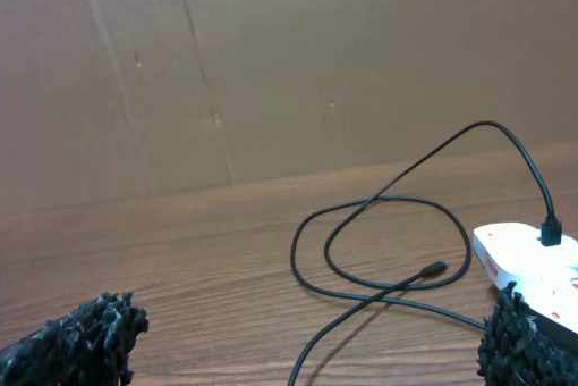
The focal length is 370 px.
Which way should the end effector shift to line up with the connector at column 433, row 269, left or right?
A: right B: left
A: right
Would a 5.1 inches advance of the TCP along its approach vector fall short of the connector at column 433, row 269?
A: No B: Yes
B: Yes
